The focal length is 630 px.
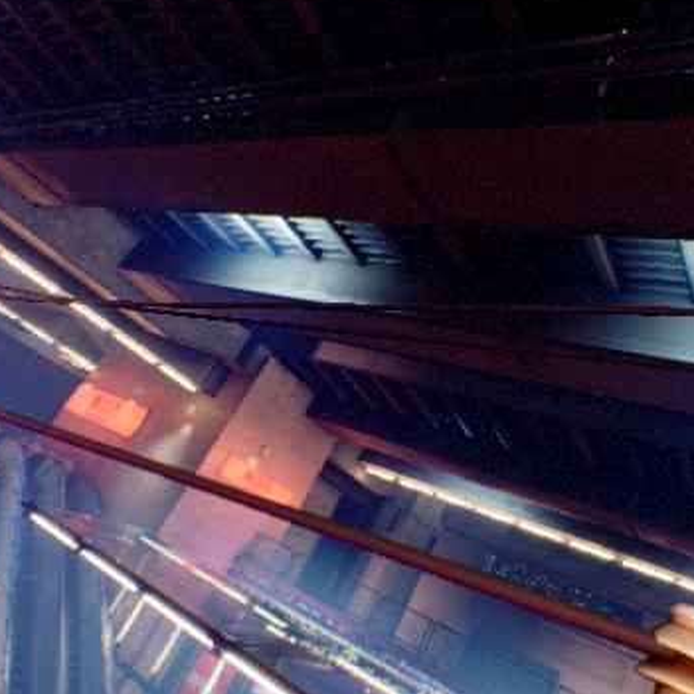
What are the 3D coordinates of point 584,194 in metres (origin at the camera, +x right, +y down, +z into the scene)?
(3.31, -2.12, 8.26)

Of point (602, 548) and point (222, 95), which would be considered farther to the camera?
point (602, 548)

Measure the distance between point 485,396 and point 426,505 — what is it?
31.6m

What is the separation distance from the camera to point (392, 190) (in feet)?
35.1

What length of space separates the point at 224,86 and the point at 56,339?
29.6 m

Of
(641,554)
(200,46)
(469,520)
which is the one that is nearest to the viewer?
(200,46)

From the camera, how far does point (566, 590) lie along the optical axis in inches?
1634

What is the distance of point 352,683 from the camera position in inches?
926

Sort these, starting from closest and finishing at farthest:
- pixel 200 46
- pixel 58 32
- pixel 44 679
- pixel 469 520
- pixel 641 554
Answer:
pixel 200 46, pixel 58 32, pixel 44 679, pixel 641 554, pixel 469 520

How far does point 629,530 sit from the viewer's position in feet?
70.5

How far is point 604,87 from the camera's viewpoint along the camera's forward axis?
23.8 ft

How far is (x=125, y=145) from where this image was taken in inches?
586

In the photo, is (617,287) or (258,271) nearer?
(617,287)

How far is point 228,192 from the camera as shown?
46.3 feet

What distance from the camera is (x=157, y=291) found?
24653mm

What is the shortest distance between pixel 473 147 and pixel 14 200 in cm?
1793

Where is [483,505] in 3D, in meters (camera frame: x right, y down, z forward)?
(6.68, 7.48, 29.85)

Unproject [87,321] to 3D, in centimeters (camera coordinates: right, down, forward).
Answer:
(-1423, -161, 3881)

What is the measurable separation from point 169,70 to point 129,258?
11440 millimetres

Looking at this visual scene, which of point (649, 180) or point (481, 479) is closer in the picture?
point (649, 180)

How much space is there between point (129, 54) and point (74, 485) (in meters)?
21.9

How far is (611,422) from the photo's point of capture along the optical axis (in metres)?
18.7

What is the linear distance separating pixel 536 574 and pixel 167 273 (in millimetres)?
33729
